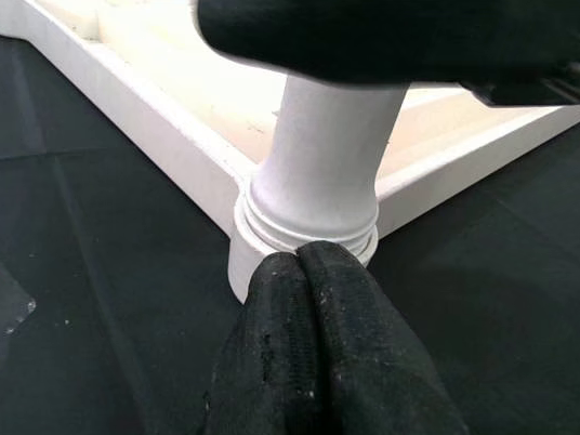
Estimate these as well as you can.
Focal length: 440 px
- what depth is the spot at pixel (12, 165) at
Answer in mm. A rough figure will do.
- Around 216 millimeters.
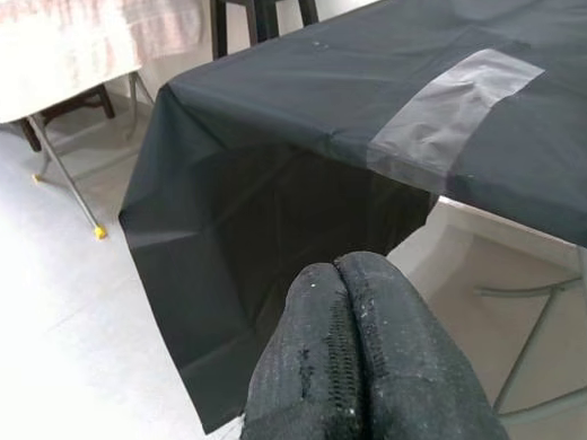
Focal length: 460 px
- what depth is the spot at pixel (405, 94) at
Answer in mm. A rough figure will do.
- Around 358 millimeters.
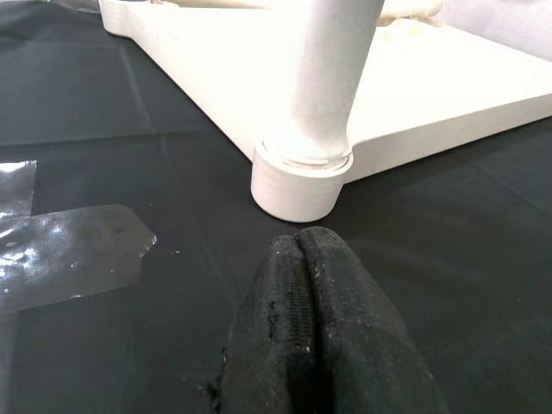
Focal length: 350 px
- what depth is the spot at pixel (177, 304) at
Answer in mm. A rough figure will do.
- Around 152 millimeters.
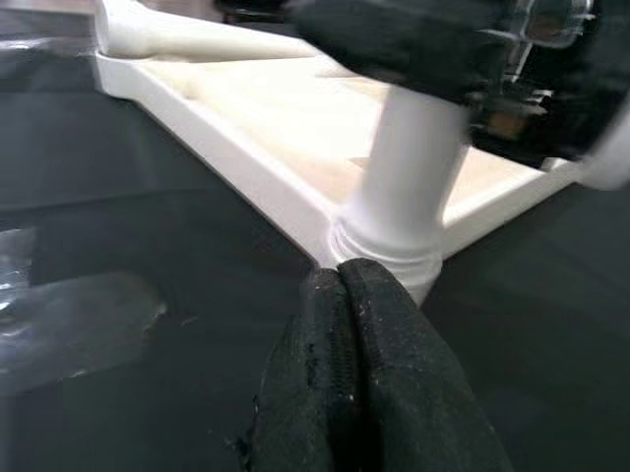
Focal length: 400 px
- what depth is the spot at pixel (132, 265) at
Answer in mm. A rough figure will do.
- Around 204 millimeters.
